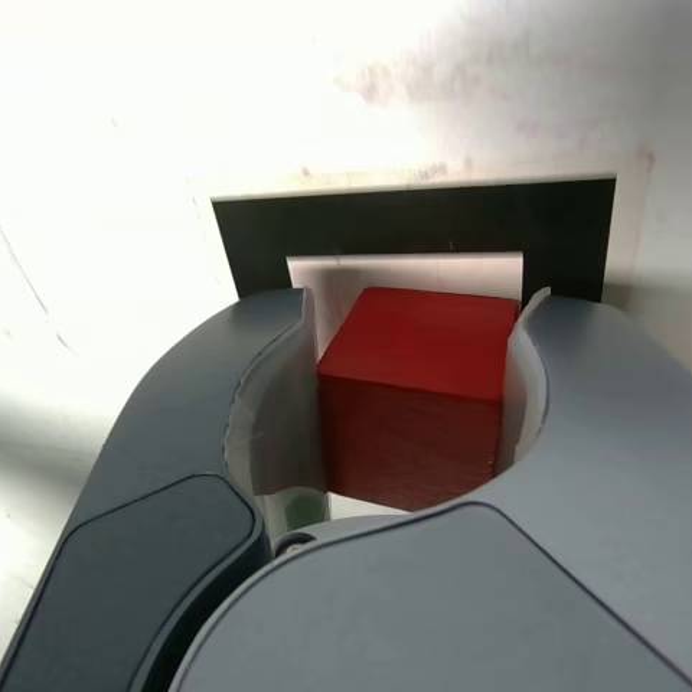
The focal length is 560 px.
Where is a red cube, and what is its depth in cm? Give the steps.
Location: (413, 366)
Edge pixels: (319, 384), (500, 410)
Apparent size = sqrt((500 - 319)**2 + (410 - 384)**2) = 183 px
Actual size ~ 3.8 cm
Depth = focal length * actual size / apparent size = 560 * 3.8 / 183 = 11.6 cm
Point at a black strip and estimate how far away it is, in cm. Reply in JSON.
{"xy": [554, 222], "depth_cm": 12.8}
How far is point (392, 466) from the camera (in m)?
0.13
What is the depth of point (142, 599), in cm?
6.2
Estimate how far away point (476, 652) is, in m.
0.05
